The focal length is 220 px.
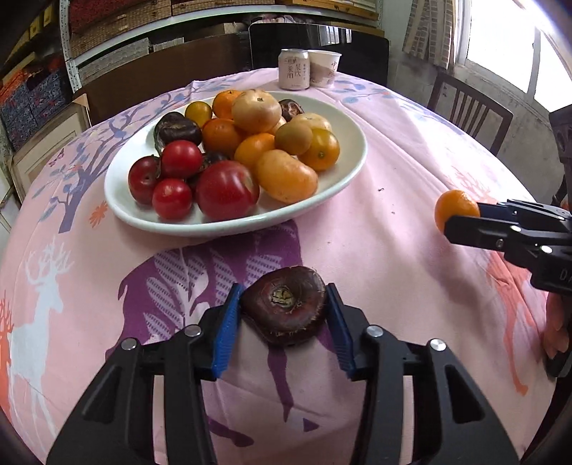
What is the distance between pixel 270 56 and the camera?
835mm

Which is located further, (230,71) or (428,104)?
(230,71)

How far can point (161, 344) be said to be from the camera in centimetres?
7.2

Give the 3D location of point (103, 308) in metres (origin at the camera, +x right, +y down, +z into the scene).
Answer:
(-0.130, 0.053, 0.114)

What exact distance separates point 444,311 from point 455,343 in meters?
0.03

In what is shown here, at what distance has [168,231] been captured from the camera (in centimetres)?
11.1

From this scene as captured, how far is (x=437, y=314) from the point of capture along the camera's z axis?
112 millimetres

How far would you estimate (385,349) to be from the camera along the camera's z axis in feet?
0.21

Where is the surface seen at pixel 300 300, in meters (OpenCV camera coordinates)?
(0.008, 0.032, 0.105)

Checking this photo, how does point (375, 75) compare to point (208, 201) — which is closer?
point (208, 201)

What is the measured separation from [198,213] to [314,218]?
0.281 ft

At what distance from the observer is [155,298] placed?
0.12m

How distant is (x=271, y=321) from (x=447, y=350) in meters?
0.08

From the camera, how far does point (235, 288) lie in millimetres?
114

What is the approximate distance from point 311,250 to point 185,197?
93mm

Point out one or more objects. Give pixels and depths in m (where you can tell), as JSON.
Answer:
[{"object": "fruit plate", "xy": [351, 164]}, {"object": "dark brown fruit", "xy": [284, 311], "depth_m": 0.102}]

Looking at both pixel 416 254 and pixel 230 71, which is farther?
pixel 230 71

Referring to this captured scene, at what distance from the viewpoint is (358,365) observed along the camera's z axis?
6.4cm
